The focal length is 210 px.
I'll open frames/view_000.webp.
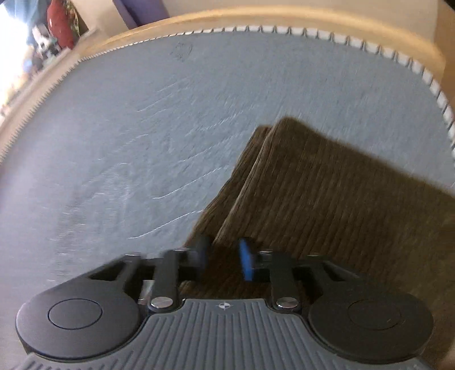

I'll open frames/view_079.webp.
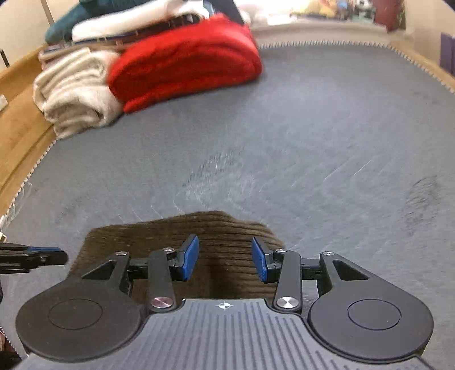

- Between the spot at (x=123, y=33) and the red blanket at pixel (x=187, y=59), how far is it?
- 37.0 cm
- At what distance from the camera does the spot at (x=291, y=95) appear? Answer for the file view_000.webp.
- 30.0 cm
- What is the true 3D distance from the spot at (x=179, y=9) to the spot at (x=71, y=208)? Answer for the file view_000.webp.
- 107.2 cm
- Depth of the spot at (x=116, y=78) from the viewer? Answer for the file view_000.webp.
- 53.8 cm
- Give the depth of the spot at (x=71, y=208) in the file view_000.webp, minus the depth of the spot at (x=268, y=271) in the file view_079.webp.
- 22.4 cm
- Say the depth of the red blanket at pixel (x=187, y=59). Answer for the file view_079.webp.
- 62.7 cm
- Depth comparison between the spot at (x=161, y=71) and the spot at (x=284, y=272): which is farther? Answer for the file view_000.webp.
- The spot at (x=161, y=71)
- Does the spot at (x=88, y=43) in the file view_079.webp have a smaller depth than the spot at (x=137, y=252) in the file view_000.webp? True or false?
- False
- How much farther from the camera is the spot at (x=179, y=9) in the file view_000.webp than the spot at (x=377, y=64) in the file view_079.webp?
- 14.6 cm
